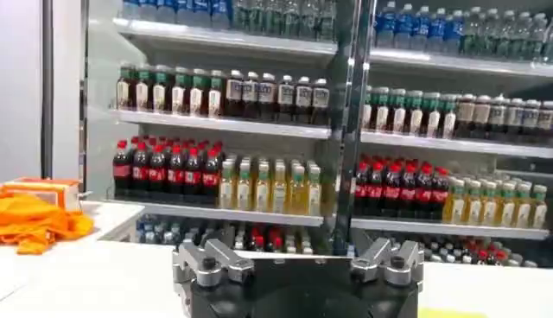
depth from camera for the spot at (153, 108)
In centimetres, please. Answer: 117.3 cm or so.
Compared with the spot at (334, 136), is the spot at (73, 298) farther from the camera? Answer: No.
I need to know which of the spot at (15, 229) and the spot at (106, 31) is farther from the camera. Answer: The spot at (106, 31) lies farther out.
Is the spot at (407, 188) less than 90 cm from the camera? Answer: No.
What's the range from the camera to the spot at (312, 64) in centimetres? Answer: Roughly 131.4 cm.
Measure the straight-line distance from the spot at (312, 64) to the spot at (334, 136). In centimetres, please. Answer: About 40.7 cm apart.
